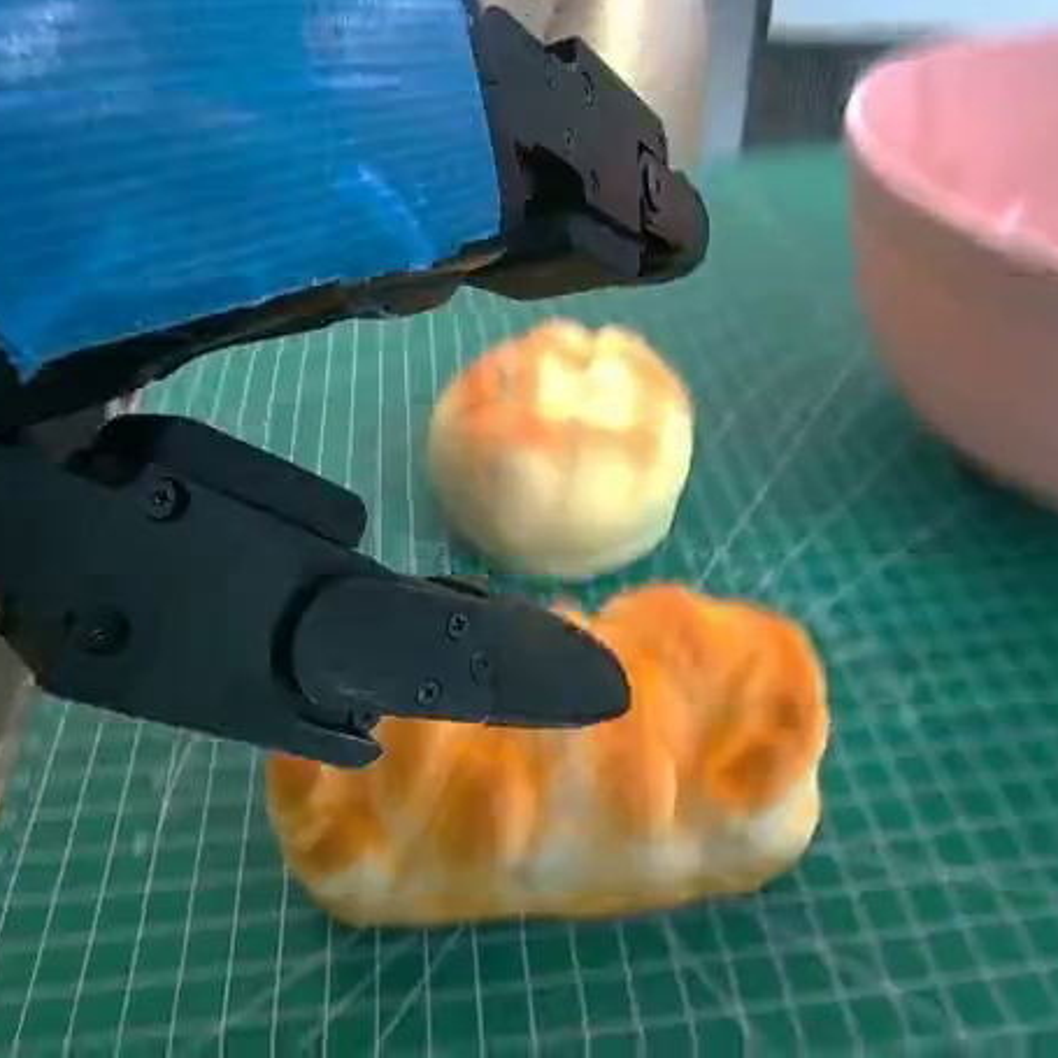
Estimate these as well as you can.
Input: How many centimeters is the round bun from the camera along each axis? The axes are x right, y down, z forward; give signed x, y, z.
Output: (0.9, -1.4, 23.0)
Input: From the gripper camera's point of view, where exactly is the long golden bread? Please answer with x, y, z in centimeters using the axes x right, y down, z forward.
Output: (0.9, 4.9, 16.2)
